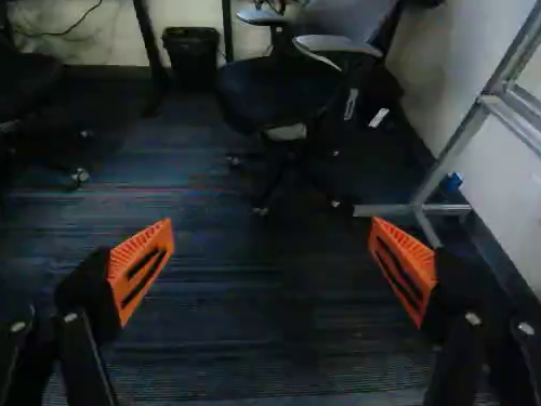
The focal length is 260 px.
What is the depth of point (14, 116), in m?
0.93
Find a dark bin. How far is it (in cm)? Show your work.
Pixel: (193, 57)
Endpoints: (170, 58), (216, 58)
Apparent size = 216 - 170 = 46 px
Real size: about 32.5 cm
Distance = focal length * real size / apparent size = 260 * 32.5 / 46 = 183.7 cm
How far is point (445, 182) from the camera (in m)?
1.33
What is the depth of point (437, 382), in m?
0.08
